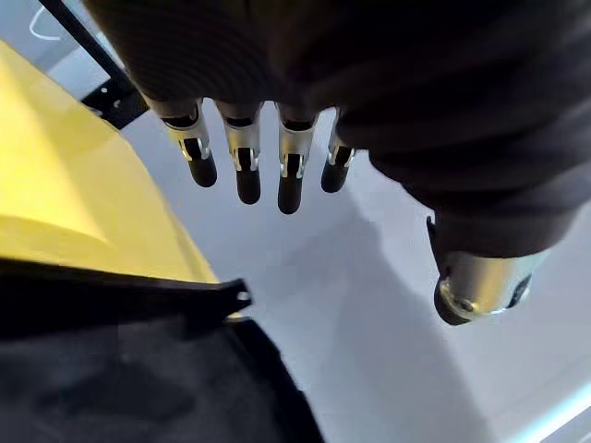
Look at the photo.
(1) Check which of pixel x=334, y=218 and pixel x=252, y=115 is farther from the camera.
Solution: Pixel x=334, y=218.
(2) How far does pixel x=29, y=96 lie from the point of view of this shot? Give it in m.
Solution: ~0.160 metres.
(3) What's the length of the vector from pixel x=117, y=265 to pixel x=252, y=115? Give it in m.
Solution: ~0.094 metres.
